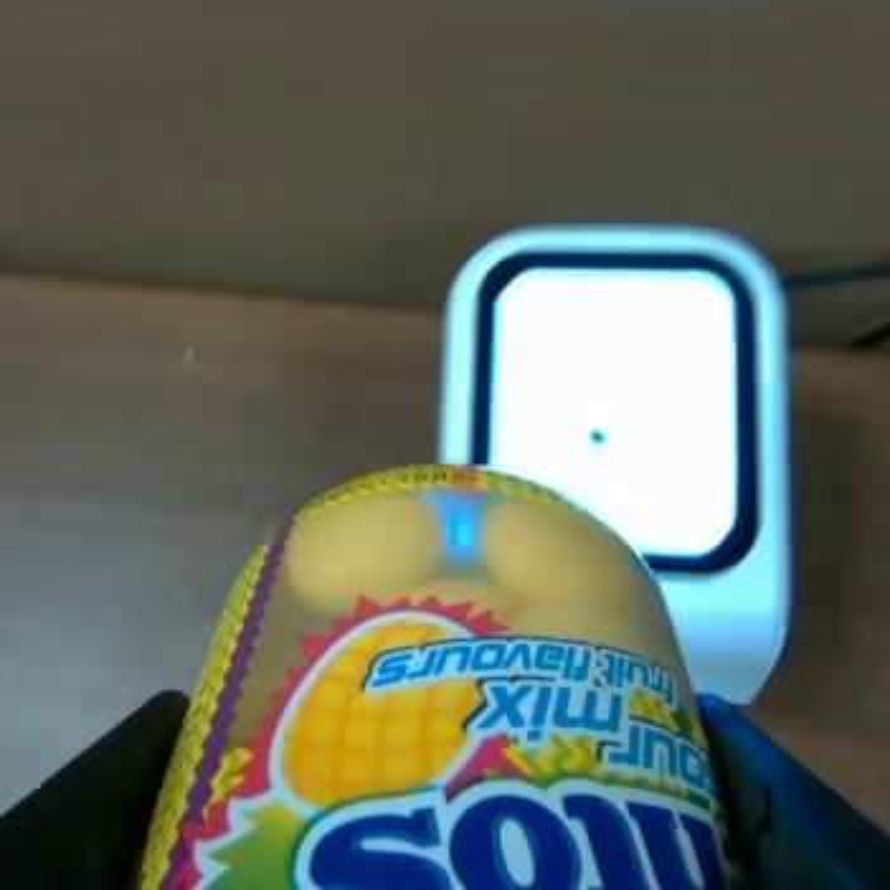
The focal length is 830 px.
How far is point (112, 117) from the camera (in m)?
0.291
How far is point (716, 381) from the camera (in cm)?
21.3
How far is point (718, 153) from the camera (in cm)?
25.5
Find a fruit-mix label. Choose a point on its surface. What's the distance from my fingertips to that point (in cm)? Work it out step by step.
Where the fingertips would meet: pixel (436, 733), depth ≈ 9.5 cm
Fruit-mix label: pixel (442, 739), depth ≈ 6.8 cm
Ahead = object depth - fingertip depth = 6.8 - 9.5 = -2.7 cm
Right of the fingertips ≈ 0.1 cm
Down from the fingertips ≈ -0.9 cm
Straight-line distance = √(ahead² + right² + down²) = √((-2.7)² + 0.1² + (-0.9)²) = 2.8 cm
